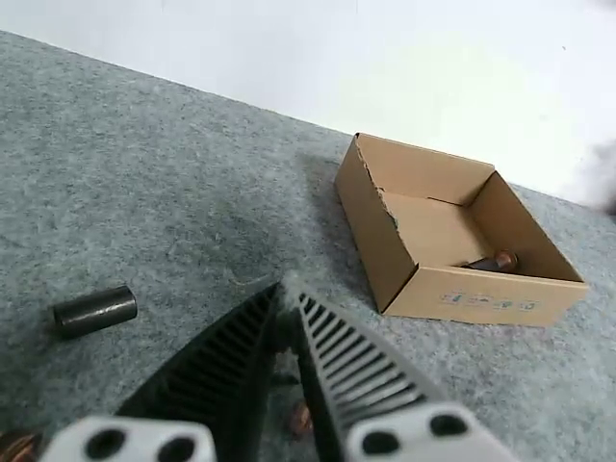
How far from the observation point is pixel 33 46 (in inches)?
15.01

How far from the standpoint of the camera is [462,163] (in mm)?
404

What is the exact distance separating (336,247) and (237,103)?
0.20 m

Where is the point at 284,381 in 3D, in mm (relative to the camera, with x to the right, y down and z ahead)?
(-12, 78, 226)

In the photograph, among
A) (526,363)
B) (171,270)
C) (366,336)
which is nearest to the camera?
(366,336)

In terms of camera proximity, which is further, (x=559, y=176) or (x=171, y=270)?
(x=559, y=176)

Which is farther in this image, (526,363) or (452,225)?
(452,225)

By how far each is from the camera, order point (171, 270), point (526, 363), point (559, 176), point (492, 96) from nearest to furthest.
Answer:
point (171, 270), point (526, 363), point (492, 96), point (559, 176)

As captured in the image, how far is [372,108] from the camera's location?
46.8 cm

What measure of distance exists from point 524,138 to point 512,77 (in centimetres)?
8.4

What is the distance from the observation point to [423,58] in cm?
43.6

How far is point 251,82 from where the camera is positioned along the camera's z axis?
1.433ft

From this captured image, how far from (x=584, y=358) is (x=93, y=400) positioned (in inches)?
13.36

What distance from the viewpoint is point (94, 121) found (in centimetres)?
33.5

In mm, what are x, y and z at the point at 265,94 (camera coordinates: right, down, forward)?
(-43, -141, 446)

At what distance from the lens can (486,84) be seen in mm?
461

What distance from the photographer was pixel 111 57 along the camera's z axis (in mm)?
407

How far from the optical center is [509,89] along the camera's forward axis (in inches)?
18.37

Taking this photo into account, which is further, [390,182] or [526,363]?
[390,182]

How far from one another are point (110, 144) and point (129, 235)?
96 mm

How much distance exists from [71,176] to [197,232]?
8.9 centimetres

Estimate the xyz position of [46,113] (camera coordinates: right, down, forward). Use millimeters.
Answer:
(-193, -88, 322)

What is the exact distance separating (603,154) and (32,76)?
61.9 centimetres
